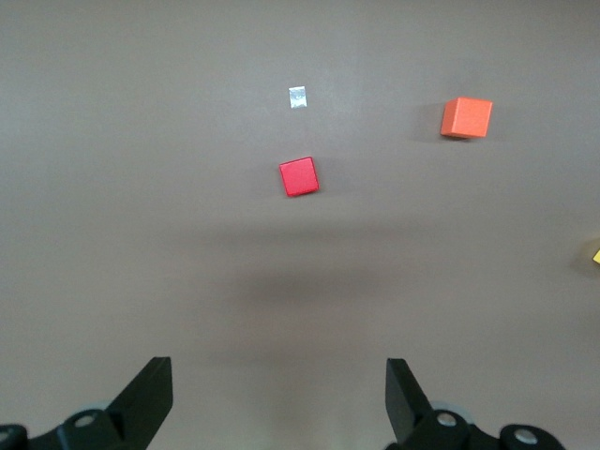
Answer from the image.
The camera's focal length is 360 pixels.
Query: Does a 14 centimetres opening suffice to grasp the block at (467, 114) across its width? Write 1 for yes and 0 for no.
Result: 1
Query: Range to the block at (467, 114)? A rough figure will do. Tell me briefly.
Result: The block at (467, 114) is at a depth of 50 centimetres.
